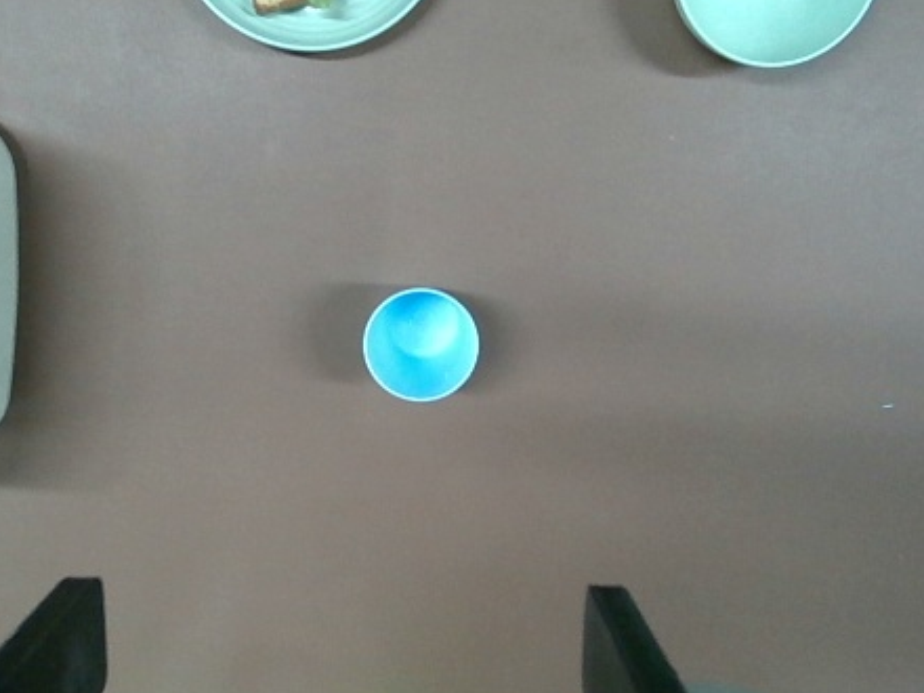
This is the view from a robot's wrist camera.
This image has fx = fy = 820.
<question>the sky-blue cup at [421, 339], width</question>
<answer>8.3 cm</answer>
